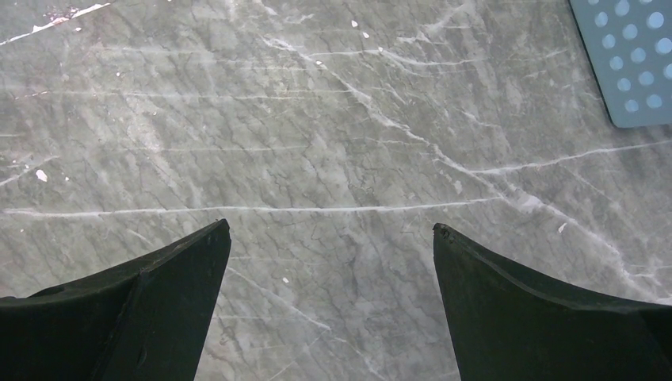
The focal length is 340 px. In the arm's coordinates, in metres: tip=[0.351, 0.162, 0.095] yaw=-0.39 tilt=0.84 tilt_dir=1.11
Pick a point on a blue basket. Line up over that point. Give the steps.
Blue basket: at (635, 55)
Spot straight below the gripper: (324, 212)
Error right in the image ≈ 0.188 m
Error up in the image ≈ 0.098 m
Image right, in the arm's axes = (cos(yaw), sin(yaw)) = (cos(-0.39), sin(-0.39)) = (0.925, -0.380)
Image up, in the arm's axes = (-sin(yaw), cos(yaw)) = (0.380, 0.925)
Move = error right × image right + error up × image up = 0.188 × (0.925, -0.380) + 0.098 × (0.380, 0.925) = (0.211, 0.019) m
Target = tip + move = (0.351, 0.162) + (0.211, 0.019) = (0.562, 0.181) m
Distance to move = √(0.211² + 0.019²) = 0.212 m
Lined up before moving (within 0.02 m)? 0.212 ≥ 0.02, so no
